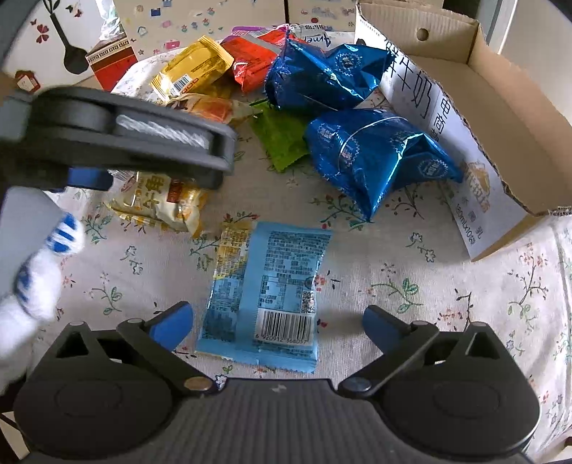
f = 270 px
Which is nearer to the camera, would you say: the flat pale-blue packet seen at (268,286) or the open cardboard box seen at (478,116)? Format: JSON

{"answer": "flat pale-blue packet"}

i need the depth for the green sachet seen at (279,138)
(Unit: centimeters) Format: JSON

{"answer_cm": 19.7}

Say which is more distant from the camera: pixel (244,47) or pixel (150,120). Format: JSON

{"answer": "pixel (244,47)"}

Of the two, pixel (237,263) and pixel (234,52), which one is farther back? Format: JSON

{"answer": "pixel (234,52)"}

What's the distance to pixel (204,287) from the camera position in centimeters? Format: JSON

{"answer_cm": 15.9}

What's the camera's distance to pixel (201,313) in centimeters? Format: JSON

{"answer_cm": 15.1}

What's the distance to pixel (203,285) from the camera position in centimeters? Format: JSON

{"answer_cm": 15.9}

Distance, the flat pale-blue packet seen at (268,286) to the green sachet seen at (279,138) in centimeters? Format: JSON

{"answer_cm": 11.3}

